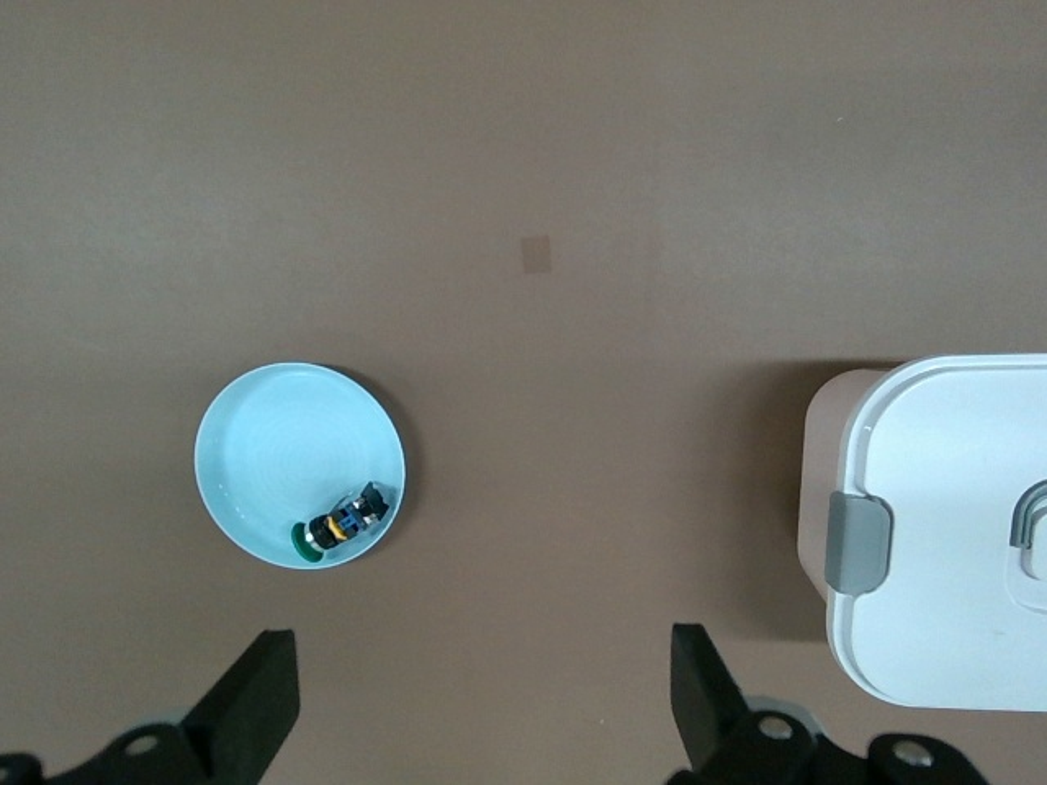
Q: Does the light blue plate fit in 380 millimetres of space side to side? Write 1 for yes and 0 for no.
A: 1
